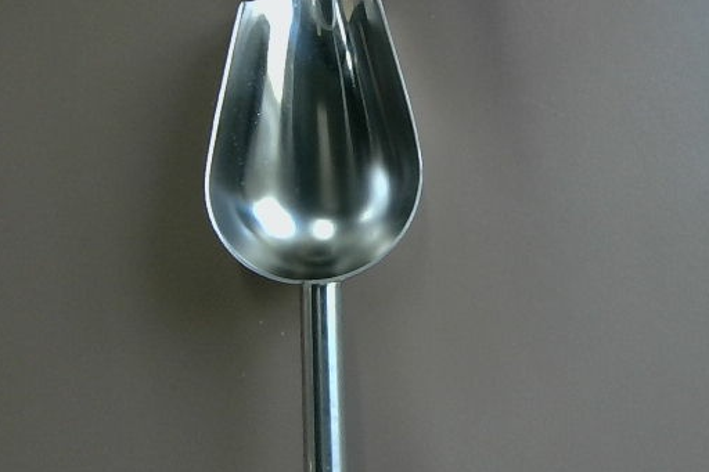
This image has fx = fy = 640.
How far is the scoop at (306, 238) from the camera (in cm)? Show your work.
Physical size ≈ 8.0 cm
Opposite edges: (220, 238), (399, 238)
Size in pixels = 399 − 220 = 179 px
Depth = focal length × physical size ÷ size in pixels = 640 × 8.0 ÷ 179 = 28.6 cm
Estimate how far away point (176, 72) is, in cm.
32.8
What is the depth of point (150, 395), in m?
0.319
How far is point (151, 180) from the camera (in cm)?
32.5
